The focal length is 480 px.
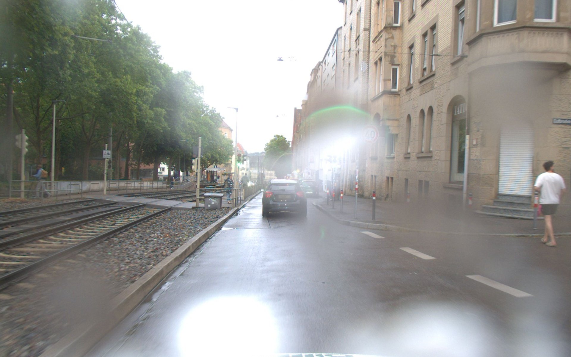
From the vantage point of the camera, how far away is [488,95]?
15.5 m

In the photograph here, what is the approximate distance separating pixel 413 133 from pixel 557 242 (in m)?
13.9

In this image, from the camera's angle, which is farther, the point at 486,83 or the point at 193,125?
the point at 193,125

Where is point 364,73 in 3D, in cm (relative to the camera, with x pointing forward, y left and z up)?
(3828, -593, 776)

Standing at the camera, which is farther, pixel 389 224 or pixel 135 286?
pixel 389 224

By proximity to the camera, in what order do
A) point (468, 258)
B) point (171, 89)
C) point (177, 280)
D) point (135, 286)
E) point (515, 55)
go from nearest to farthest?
1. point (135, 286)
2. point (177, 280)
3. point (468, 258)
4. point (515, 55)
5. point (171, 89)

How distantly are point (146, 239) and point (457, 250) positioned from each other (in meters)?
7.36

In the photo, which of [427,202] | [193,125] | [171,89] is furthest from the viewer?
[193,125]

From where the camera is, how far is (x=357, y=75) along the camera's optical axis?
40.9 meters

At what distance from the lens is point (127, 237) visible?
42.2ft

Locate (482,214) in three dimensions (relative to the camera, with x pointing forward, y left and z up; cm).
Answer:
(1502, -602, -114)

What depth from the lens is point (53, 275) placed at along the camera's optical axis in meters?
7.95

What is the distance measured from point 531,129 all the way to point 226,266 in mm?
11012

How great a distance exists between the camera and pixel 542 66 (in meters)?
13.7

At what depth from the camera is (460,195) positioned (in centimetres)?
1751

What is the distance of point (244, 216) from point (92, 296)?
13514 millimetres

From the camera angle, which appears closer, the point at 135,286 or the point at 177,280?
the point at 135,286

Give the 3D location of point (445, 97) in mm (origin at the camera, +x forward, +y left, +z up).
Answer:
(19267, -6229, 2991)

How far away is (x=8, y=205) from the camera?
67.4ft

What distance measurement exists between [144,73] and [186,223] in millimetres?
34339

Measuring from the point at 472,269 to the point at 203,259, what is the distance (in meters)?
4.90

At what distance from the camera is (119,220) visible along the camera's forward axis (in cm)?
1790

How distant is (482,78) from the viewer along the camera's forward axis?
15.2 meters
